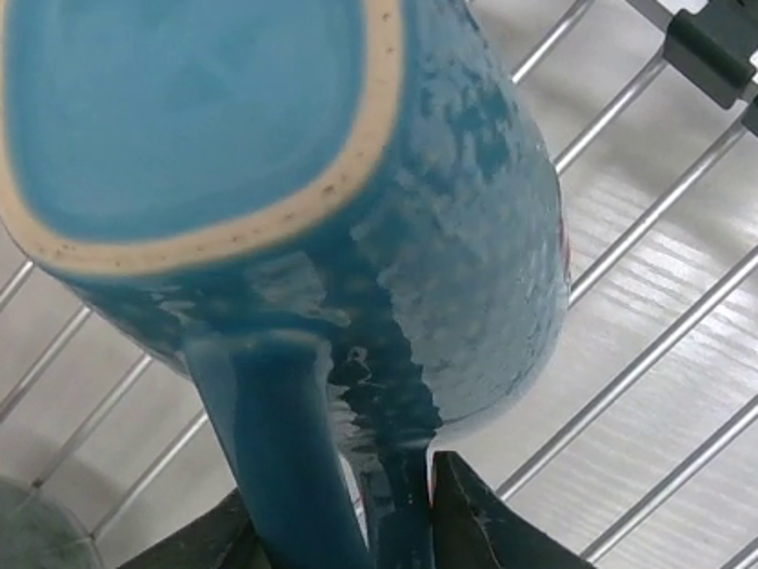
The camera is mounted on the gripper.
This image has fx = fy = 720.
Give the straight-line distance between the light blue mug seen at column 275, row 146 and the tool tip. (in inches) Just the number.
3.5
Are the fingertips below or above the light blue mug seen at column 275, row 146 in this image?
below
